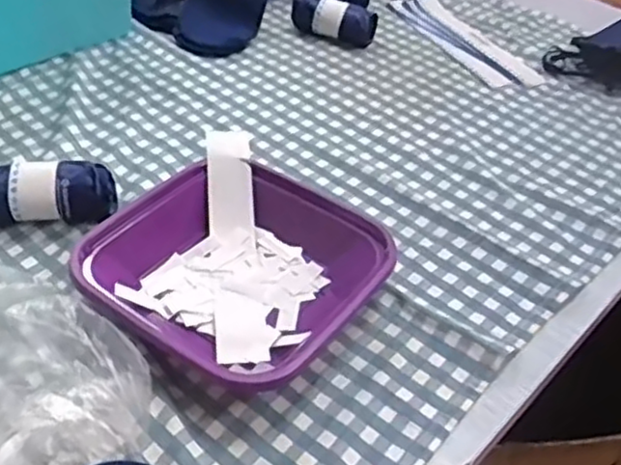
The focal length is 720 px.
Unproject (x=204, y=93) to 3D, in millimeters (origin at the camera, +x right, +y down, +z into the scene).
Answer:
(-109, -143, 729)

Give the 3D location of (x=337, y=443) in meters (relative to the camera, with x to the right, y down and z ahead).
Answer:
(0.016, 0.127, 0.436)

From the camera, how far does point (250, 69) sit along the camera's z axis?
77.9 centimetres

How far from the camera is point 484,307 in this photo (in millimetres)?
537

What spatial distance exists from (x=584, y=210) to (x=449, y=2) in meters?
0.45

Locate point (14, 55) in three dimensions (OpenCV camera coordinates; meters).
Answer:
(-0.305, -0.182, 0.724)

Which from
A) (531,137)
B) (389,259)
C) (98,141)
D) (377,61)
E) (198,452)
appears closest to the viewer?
(198,452)

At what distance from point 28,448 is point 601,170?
1.816 ft

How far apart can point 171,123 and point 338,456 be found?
1.225 ft

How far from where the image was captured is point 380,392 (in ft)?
1.54

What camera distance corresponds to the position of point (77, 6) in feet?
2.46

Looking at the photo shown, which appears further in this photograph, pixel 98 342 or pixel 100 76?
pixel 100 76

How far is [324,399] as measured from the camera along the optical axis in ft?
1.51

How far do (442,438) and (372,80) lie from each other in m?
0.45

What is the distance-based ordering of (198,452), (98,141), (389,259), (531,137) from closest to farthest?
(198,452) → (389,259) → (98,141) → (531,137)

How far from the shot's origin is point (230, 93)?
737mm

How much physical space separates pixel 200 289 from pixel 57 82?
324 mm

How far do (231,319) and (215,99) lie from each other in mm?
302

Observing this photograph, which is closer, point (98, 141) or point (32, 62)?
point (98, 141)

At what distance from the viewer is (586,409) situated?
992mm

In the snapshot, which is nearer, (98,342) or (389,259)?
(98,342)

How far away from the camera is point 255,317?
0.50 metres

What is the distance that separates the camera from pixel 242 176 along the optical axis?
57.2cm
